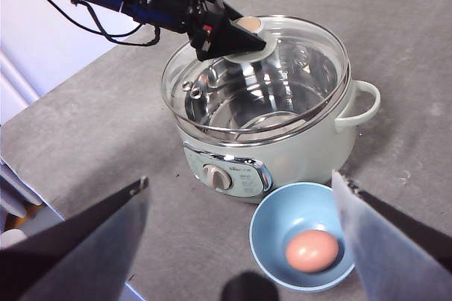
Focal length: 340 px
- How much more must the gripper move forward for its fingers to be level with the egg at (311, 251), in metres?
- 0.169m along the approach axis.
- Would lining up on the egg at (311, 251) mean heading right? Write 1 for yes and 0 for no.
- 1
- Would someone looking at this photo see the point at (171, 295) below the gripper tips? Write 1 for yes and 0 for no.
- 1.
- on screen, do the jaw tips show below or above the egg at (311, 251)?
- In the picture, the jaw tips are above the egg at (311, 251).
